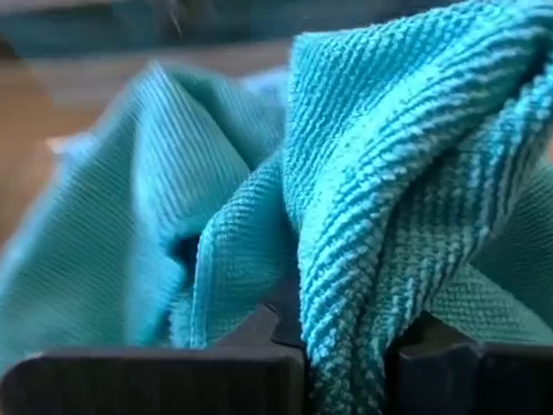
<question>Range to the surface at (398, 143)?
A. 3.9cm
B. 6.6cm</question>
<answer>B</answer>
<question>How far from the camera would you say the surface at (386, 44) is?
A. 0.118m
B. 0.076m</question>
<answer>B</answer>
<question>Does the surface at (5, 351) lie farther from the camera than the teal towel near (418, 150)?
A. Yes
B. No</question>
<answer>A</answer>
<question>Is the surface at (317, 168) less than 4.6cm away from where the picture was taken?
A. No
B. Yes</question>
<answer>A</answer>
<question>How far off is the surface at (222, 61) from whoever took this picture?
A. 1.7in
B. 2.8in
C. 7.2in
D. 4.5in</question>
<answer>C</answer>
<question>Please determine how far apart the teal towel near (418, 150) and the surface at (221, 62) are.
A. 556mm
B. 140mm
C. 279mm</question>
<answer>B</answer>
